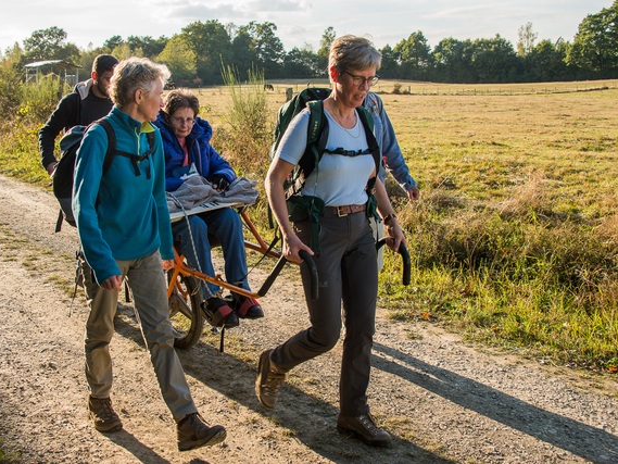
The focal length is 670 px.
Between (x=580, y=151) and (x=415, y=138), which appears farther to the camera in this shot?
(x=415, y=138)

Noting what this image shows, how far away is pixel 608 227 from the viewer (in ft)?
23.4

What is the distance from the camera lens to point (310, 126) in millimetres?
3344

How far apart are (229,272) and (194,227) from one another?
42cm

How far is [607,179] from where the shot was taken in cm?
1198

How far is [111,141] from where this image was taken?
3.37m

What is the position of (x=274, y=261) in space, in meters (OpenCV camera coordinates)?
(-0.39, 0.33, 7.53)

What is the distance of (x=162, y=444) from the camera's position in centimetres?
370

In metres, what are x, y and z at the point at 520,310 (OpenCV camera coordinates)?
(1.83, 0.68, 5.77)

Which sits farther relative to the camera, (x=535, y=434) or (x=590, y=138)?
(x=590, y=138)

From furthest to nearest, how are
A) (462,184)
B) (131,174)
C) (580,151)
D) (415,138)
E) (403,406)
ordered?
(415,138)
(580,151)
(462,184)
(403,406)
(131,174)

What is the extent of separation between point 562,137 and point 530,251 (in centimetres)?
1374

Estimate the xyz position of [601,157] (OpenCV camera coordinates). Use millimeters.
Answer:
(6551, -1681, 14980)

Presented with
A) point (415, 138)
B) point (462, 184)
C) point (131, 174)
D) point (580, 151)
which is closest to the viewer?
point (131, 174)

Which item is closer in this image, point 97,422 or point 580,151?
point 97,422

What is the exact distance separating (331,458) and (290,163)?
1.58m

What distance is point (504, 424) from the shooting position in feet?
13.1

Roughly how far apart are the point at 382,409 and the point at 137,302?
5.41 feet

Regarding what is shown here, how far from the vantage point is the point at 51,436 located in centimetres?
375

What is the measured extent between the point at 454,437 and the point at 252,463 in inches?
45.8

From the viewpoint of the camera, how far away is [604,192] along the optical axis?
35.0ft

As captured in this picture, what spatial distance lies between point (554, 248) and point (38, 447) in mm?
5362

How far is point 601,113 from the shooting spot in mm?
30179
